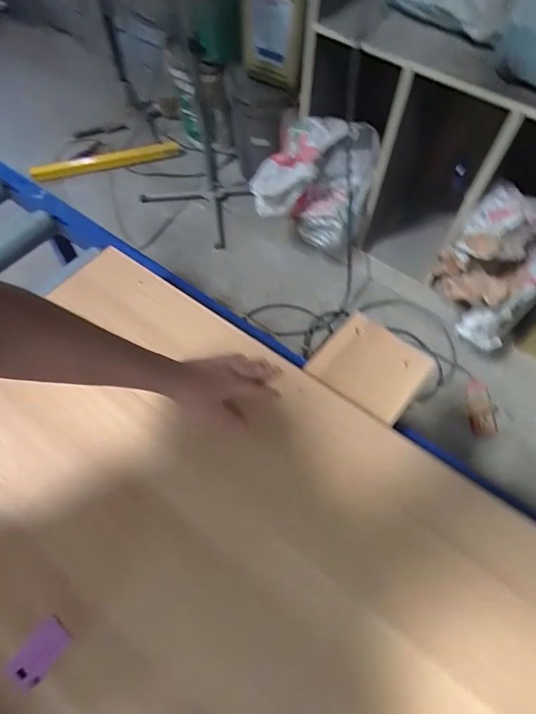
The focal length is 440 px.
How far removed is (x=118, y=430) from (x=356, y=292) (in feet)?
3.727

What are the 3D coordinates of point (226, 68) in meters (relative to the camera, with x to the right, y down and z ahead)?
(-0.155, -1.073, 1.624)

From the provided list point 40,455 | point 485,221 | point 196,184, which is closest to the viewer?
point 40,455

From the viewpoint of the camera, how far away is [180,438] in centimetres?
58.0

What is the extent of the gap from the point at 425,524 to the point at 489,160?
889mm

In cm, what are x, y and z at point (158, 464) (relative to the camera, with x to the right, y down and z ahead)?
(-14.1, 13.9, 56.5)

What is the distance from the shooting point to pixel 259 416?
58.1cm

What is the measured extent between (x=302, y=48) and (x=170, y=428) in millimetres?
1270

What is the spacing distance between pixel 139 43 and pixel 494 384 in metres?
2.009

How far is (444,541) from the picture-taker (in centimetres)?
51.8

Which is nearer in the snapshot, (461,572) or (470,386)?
(461,572)

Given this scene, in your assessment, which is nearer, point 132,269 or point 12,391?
point 12,391

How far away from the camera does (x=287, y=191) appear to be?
1357mm

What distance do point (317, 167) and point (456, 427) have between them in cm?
88.8

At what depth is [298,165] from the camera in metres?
1.278

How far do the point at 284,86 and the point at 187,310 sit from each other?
1279mm

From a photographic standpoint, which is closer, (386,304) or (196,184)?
(386,304)

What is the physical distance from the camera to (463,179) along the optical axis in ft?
4.780

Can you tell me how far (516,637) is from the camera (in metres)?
0.476

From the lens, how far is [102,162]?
195.0cm

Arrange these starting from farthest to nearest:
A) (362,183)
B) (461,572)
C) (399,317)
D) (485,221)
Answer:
(399,317) > (362,183) > (485,221) > (461,572)

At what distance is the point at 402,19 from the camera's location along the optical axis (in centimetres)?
106.2

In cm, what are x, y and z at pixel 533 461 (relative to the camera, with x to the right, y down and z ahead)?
(80.4, 31.5, 132.3)
